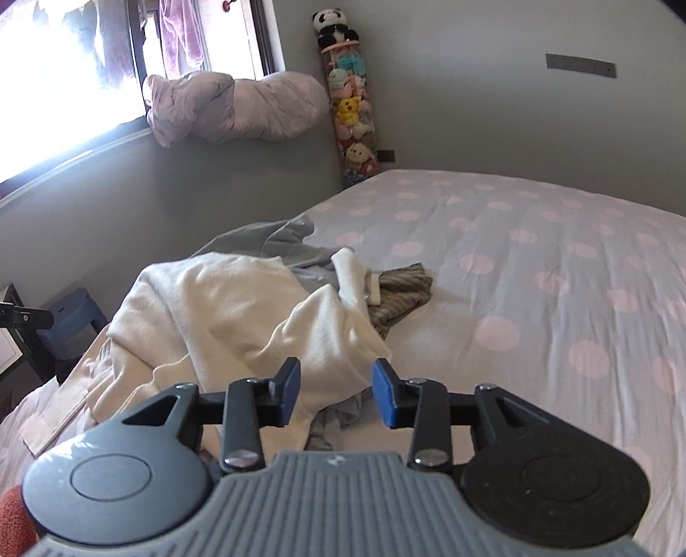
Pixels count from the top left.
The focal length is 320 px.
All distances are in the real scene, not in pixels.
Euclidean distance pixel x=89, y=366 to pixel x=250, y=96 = 1.427 metres
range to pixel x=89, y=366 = 0.449 metres
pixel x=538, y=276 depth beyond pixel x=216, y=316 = 0.170 metres
